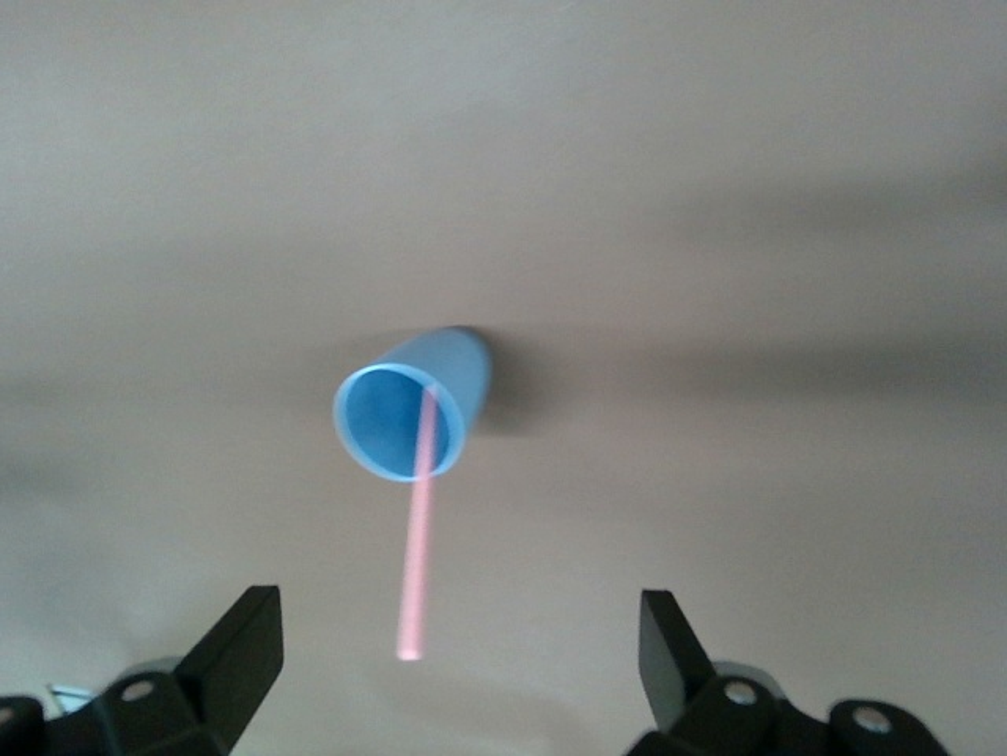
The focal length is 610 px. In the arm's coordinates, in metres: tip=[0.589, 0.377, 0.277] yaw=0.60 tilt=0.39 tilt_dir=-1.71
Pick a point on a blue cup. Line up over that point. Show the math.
Blue cup: at (405, 416)
Spot straight below the gripper: (596, 312)
Gap right in the picture ≈ -0.127 m
Gap up in the picture ≈ -0.072 m
Picture right, in the arm's axes = (cos(yaw), sin(yaw)) = (cos(0.60), sin(0.60)) = (0.825, 0.565)
Picture up, in the arm's axes = (-sin(yaw), cos(yaw)) = (-0.565, 0.825)
Move = gap right × picture right + gap up × picture up = -0.127 × (0.825, 0.565) + (-0.072) × (-0.565, 0.825) = (-0.064, -0.131) m
Target = tip + move = (0.589, 0.377) + (-0.064, -0.131) = (0.525, 0.246) m
Length of the move = √((-0.064)² + (-0.131)²) = 0.146 m
Lined up already (within 0.02 m)? 0.146 ≥ 0.02, so no
